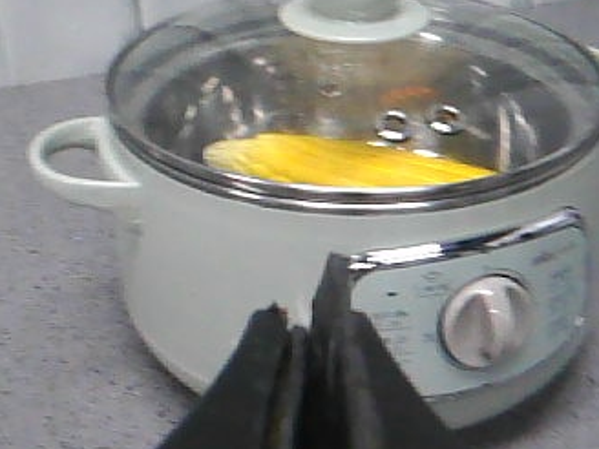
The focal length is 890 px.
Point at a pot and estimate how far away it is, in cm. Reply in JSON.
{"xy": [238, 194], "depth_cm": 33.7}
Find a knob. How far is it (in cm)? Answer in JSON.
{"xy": [486, 320], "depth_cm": 34.3}
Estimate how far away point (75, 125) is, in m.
0.418
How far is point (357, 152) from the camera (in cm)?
45.0
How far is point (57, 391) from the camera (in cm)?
43.7
